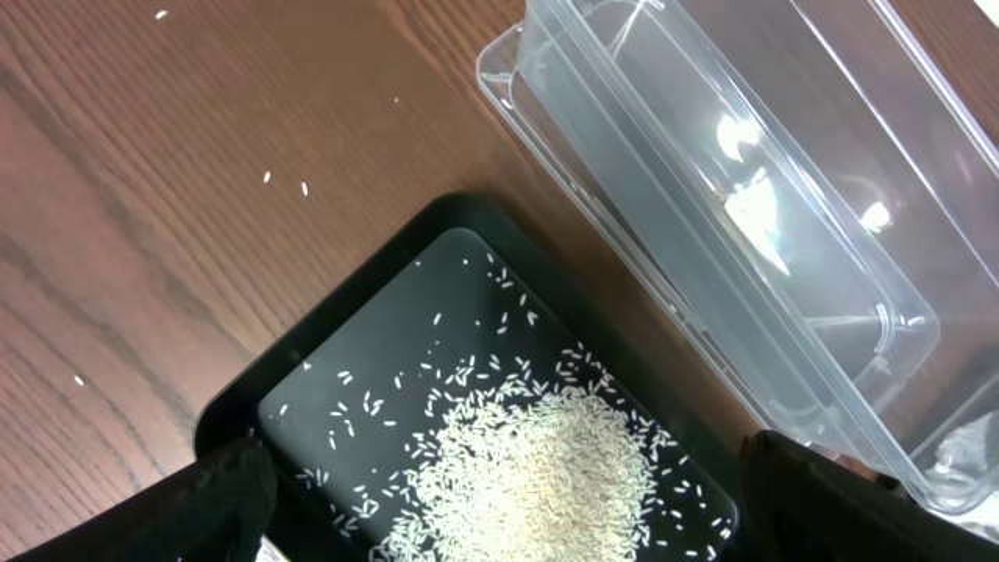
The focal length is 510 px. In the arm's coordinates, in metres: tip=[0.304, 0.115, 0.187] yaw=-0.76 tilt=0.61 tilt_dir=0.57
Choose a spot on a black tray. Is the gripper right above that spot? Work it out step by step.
Black tray: at (462, 216)
Where the gripper would land: (444, 387)
Gap right in the image ≈ 0.008 m
Gap up in the image ≈ 0.097 m
Image right, in the arm's axes = (cos(yaw), sin(yaw)) = (cos(-0.76), sin(-0.76)) = (0.725, -0.689)
Image up, in the arm's axes = (-sin(yaw), cos(yaw)) = (0.689, 0.725)
Move = gap right · image right + gap up · image up = 0.008 · (0.725, -0.689) + 0.097 · (0.689, 0.725) = (0.073, 0.065) m
New position = tip + move = (0.304, 0.115) + (0.073, 0.065) = (0.377, 0.180) m
Length of the move = √(0.073² + 0.065²) = 0.098 m
Lined up (within 0.02 m)? 0.098 ≥ 0.02, so no
